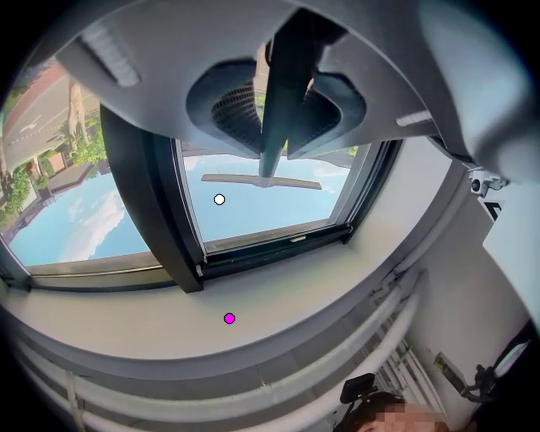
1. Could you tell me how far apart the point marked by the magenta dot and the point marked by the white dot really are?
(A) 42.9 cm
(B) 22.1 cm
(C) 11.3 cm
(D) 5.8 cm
A
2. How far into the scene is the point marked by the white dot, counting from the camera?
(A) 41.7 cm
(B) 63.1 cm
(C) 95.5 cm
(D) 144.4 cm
A
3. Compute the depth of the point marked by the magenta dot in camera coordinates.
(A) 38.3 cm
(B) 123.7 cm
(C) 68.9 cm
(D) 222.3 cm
A
